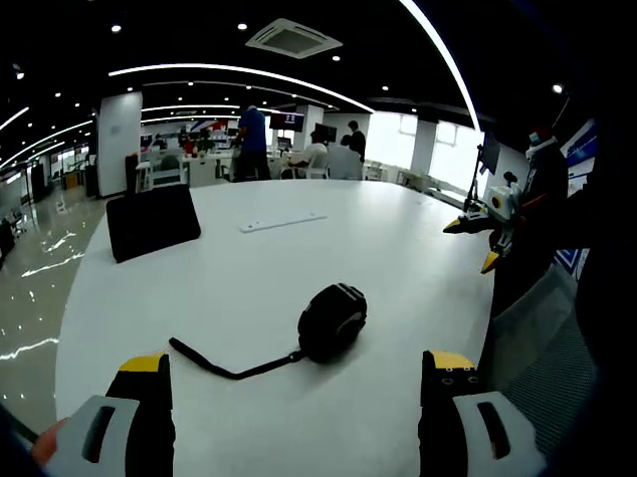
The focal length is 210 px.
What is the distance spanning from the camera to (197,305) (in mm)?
280

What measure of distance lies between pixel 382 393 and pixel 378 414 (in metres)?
0.030

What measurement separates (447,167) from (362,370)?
558.2 centimetres

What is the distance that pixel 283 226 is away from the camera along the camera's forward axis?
2.001ft

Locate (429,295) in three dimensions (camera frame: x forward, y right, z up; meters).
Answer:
(0.393, 0.232, -0.114)

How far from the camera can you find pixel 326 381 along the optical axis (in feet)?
0.690

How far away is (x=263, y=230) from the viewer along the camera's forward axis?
0.560m

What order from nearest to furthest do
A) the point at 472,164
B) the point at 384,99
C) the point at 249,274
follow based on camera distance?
the point at 249,274
the point at 472,164
the point at 384,99

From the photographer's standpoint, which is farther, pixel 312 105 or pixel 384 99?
pixel 312 105

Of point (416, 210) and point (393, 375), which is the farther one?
point (416, 210)

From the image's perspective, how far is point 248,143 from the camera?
279.1 centimetres

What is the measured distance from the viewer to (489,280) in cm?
49.4

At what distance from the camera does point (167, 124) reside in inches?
173.74

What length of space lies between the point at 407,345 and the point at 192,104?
6950 millimetres

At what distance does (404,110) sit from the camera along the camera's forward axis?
4.902 metres

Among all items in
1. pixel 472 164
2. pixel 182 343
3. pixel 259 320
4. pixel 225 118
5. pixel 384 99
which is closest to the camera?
pixel 182 343

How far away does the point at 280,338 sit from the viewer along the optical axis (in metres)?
0.259

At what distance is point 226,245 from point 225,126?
20.646ft

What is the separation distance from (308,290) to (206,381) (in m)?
0.225

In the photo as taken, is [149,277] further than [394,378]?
Yes

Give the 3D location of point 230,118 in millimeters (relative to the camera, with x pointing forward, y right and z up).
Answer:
(5561, -2658, 3793)

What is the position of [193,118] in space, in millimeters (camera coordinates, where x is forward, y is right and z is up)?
(4994, -3705, 3744)

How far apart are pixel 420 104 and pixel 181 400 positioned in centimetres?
627.2
